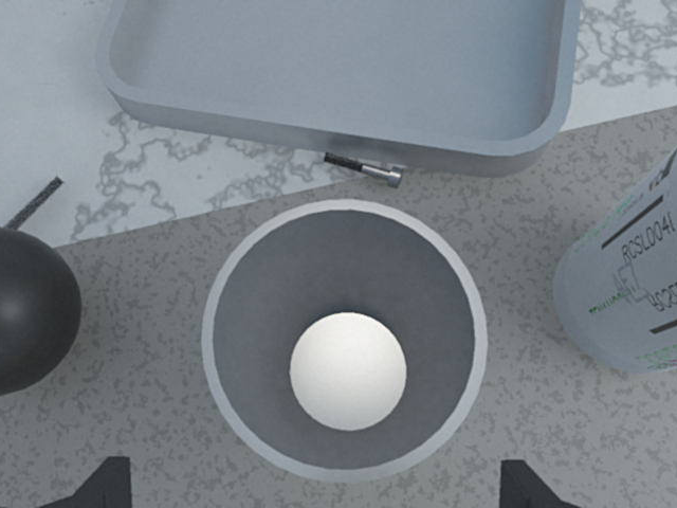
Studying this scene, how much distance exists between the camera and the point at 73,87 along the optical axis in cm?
28.8

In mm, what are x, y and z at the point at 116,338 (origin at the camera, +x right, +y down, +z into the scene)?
(-98, 37, 247)

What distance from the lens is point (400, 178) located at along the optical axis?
0.26 meters

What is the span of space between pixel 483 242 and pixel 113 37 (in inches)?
7.87

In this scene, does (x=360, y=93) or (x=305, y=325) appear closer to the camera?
(x=305, y=325)

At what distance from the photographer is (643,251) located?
0.17 meters

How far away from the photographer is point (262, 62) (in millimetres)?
284

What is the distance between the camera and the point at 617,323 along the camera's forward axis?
0.20 m

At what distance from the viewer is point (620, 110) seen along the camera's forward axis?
0.27 meters

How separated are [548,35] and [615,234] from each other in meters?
0.14

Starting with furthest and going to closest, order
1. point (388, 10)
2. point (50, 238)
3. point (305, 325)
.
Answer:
1. point (388, 10)
2. point (50, 238)
3. point (305, 325)

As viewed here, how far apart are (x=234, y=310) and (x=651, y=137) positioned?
8.23 inches

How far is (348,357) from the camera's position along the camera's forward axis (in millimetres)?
237

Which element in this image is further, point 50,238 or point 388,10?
point 388,10

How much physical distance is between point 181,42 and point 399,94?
0.378 ft

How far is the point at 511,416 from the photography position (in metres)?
0.23

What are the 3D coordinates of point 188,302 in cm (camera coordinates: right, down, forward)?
(-6.6, 2.1, 25.1)
